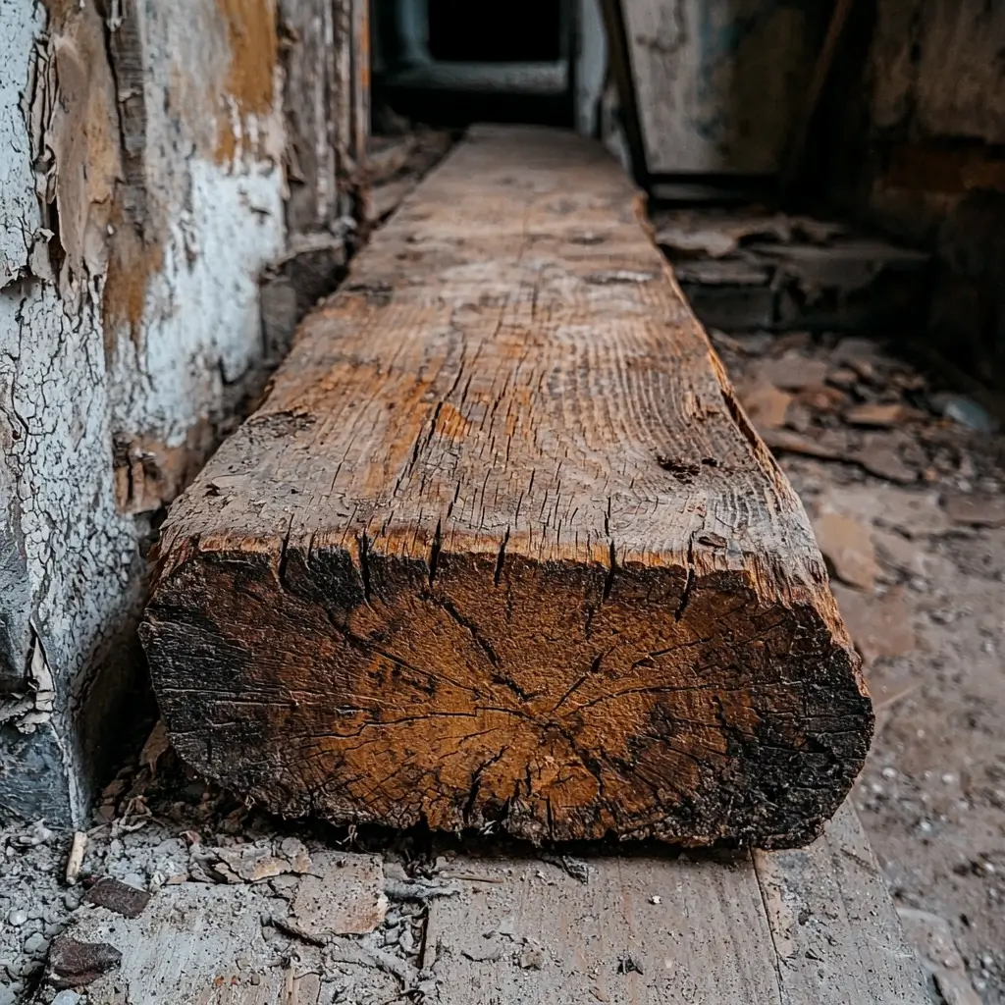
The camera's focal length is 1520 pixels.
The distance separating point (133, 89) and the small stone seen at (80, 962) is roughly three hundred forty-three millimetres.
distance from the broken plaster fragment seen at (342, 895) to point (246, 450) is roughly one hundred sixty-three millimetres
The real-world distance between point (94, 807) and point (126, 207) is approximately two hundred forty-four millimetres.
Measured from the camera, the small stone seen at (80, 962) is four hundred ninety-nine millimetres away.
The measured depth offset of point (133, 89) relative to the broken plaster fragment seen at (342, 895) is ninety-eight millimetres.
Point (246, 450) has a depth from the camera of five hundred sixty-one millimetres.
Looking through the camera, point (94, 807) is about five hundred sixty-three millimetres away.
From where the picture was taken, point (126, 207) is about six hundred thirty-one millimetres away.
